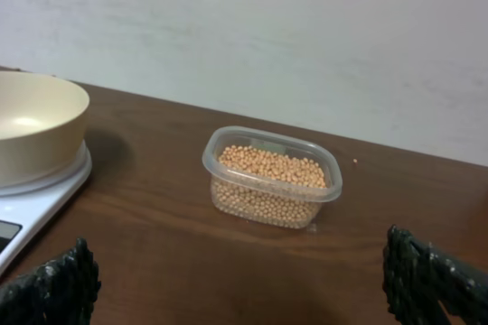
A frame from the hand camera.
I want to know the distance between the gripper fingertips and the bowl near column 16, row 123. No need to be exact. Reply in plain English.
Answer: Distance from the fingertips to the bowl near column 16, row 123: 0.38 m.
